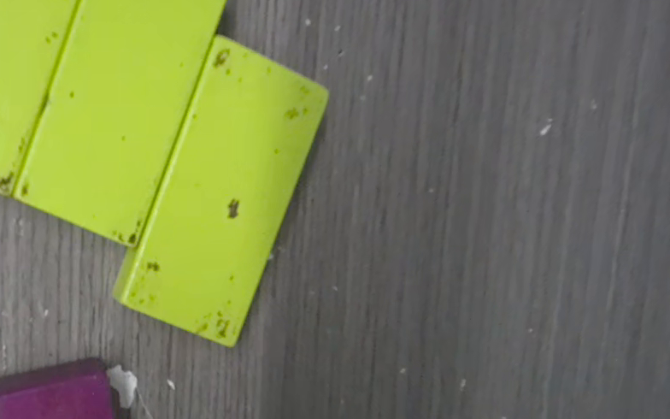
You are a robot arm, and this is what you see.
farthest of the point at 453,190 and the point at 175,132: the point at 453,190
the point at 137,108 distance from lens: 0.120 metres
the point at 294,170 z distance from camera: 0.137 metres
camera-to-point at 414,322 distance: 0.169 metres
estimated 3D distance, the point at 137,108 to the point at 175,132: 0.010 metres
